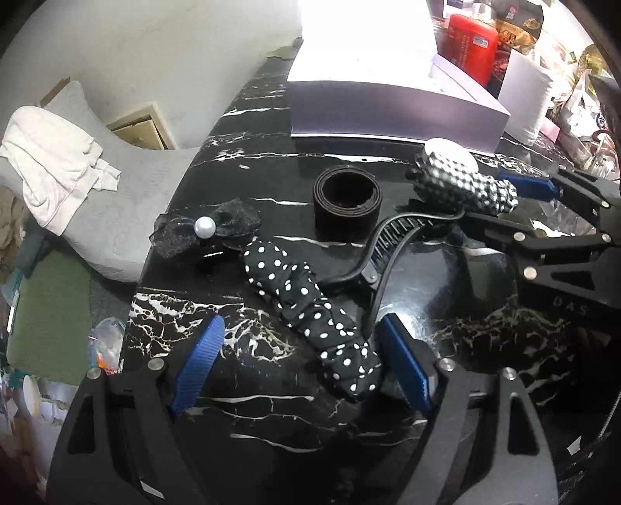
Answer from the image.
Q1. Is the spot at <253, 79> nearer than 0.63 meters to the camera or not?
A1. yes

Q2. how far away is the spot at <420, 149> from the camera in this shot
A2. 0.190 meters

Q3. How far away does the spot at <414, 403> sit from the point where this was shot?
A3. 0.065 meters

Q4. depth of the spot at <167, 284>
A4. 0.143 meters

Q5. Which one is less deep in the scene, the spot at <298, 289> or the spot at <354, 137>?
A5. the spot at <298, 289>

Q6. Camera-to-spot at <389, 349> range?
A6. 0.097 meters

